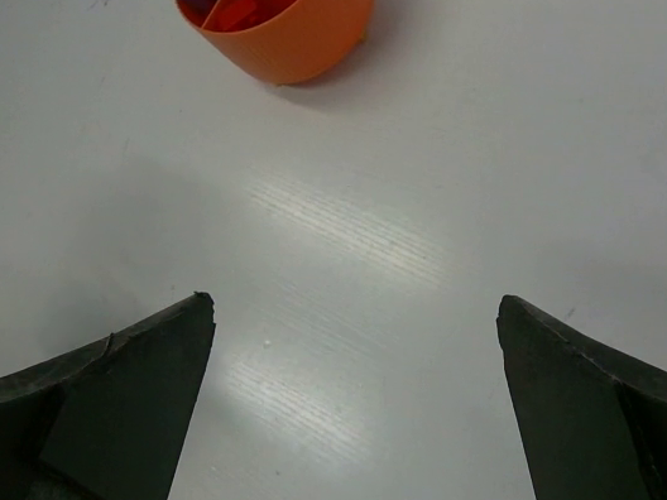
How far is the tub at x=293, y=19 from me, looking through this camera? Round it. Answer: 0.35 m
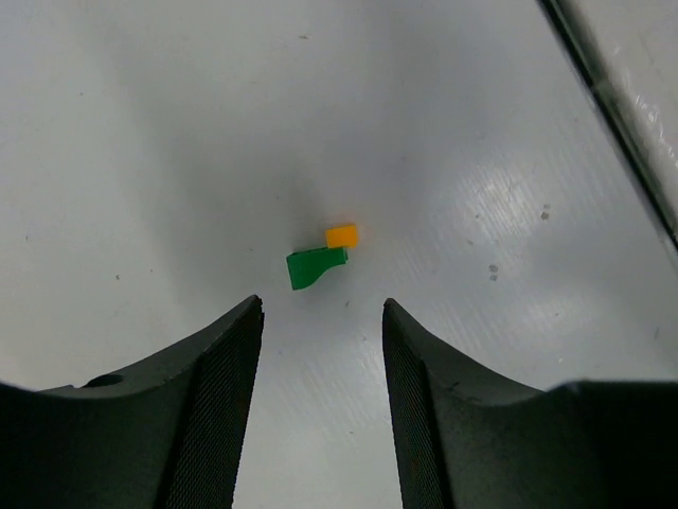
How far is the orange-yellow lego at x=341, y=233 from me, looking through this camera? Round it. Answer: 0.22 m
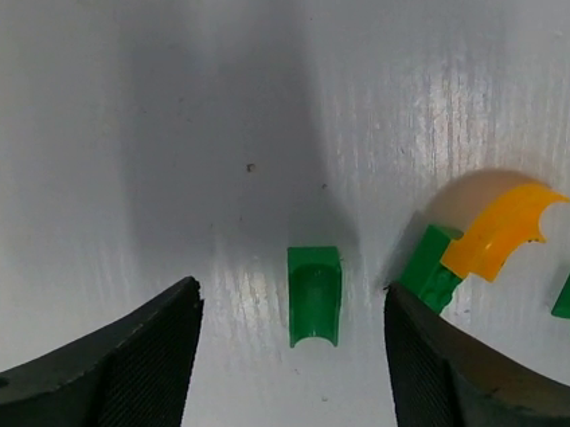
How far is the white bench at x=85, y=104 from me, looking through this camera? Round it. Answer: 0.15 m
